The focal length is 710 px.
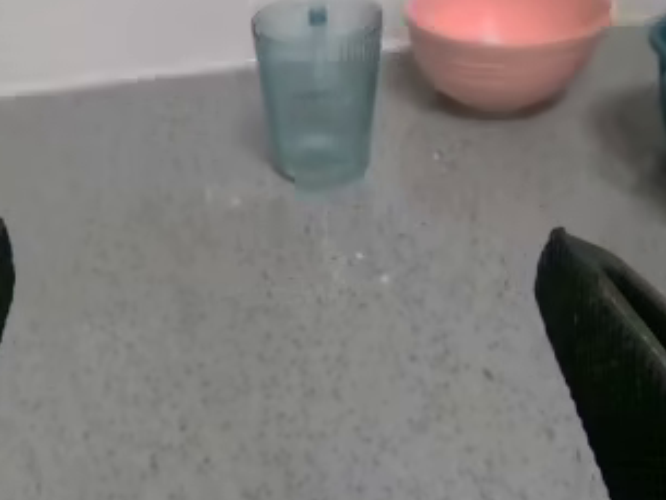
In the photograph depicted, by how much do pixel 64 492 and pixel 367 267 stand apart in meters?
0.218

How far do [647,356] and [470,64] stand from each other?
451 mm

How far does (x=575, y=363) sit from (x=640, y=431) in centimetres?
1.9

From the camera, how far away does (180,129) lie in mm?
583

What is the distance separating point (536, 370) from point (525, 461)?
5.7 cm

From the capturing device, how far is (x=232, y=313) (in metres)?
0.406

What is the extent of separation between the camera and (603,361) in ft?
0.355

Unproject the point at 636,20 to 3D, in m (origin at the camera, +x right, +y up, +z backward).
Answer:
(0.268, 0.206, -0.697)

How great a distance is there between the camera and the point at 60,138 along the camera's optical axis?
22.74 inches

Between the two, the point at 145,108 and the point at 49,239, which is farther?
the point at 145,108

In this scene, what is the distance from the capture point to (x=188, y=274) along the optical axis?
436 millimetres

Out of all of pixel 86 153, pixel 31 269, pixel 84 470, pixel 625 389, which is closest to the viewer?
pixel 625 389

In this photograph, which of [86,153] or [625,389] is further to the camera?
[86,153]

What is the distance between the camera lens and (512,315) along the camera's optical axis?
40.3 cm

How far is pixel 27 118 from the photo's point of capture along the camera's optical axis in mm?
609

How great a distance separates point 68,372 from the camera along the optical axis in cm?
36.9

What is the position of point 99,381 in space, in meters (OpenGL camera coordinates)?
(-0.126, -0.071, -0.365)

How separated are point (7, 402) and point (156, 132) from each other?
29.3 cm

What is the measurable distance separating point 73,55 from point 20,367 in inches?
14.76

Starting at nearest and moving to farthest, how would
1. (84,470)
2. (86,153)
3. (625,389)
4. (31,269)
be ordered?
(625,389) → (84,470) → (31,269) → (86,153)

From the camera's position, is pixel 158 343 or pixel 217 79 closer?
pixel 158 343

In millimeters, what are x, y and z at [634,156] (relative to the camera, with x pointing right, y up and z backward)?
(202, 64, -525)

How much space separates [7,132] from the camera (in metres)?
0.592
